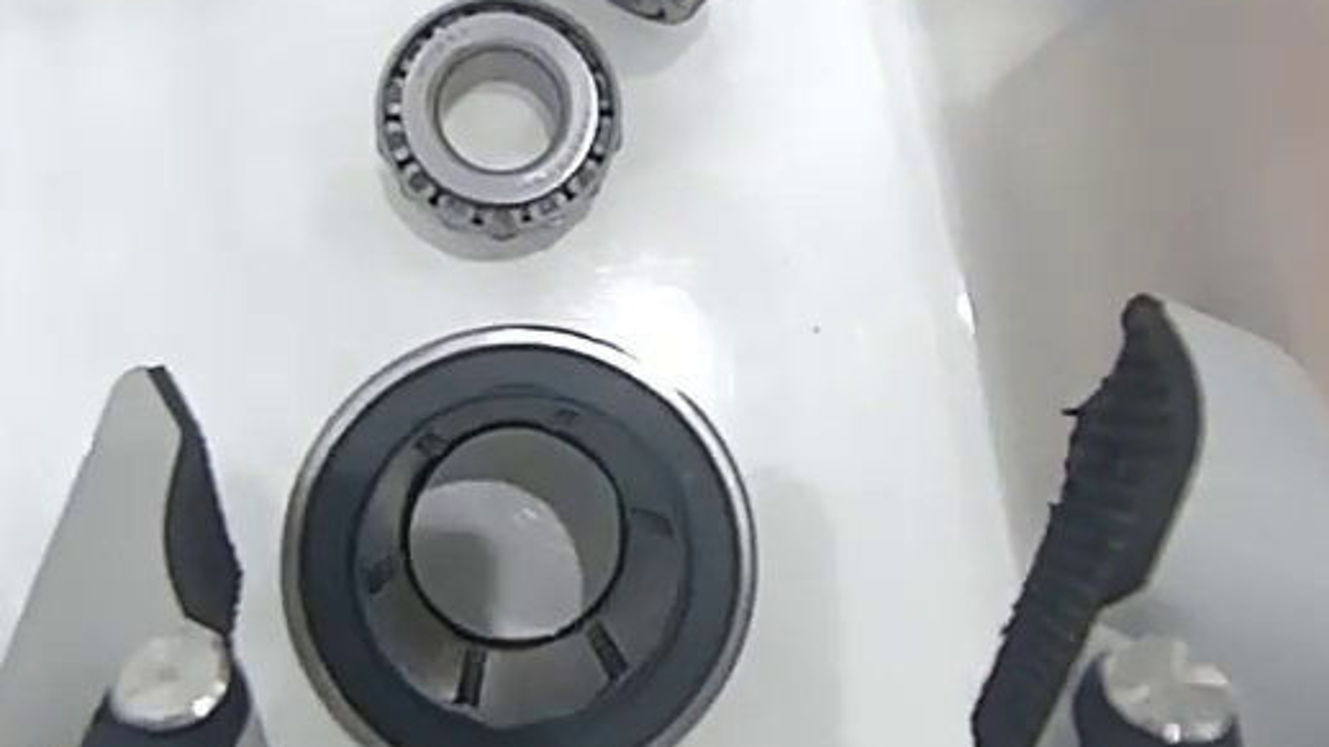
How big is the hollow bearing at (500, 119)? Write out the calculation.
True span ≈ 3.7 cm
Endpoints: (411, 30), (583, 202)
Span in pixels = sqrt((583 - 411)^2 + (202 - 30)^2) = 243 px
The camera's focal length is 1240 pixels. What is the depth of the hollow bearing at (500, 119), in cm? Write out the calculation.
Depth = focal length * true span / span in pixels = 1240 * 3.7 / 243 = 18.9 cm
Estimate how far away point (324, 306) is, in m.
0.196
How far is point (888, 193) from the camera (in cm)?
20.5
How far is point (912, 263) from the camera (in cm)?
20.4
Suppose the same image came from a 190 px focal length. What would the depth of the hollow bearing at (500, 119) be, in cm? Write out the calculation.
Depth = focal length * true span / span in pixels = 190 * 3.7 / 243 = 2.9 cm
